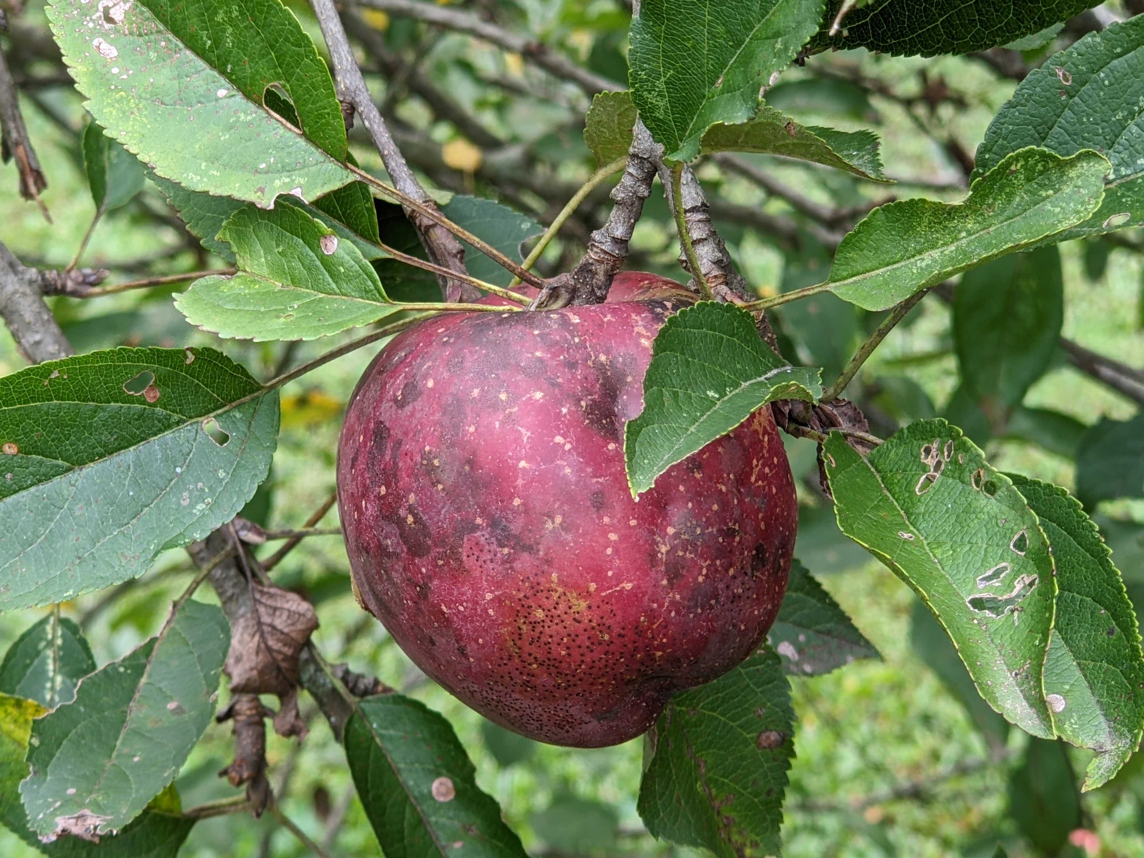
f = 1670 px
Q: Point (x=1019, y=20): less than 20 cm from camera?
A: Nope
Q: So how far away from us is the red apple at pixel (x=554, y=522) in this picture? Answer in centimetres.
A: 27.6
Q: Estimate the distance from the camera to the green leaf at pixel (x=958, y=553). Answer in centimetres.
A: 26.7
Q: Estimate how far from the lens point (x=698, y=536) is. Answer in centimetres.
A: 28.3
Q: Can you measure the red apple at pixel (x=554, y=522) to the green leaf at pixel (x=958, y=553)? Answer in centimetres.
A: 6.6
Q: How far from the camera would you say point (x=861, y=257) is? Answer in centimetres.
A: 28.4
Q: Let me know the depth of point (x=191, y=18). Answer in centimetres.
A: 30.7
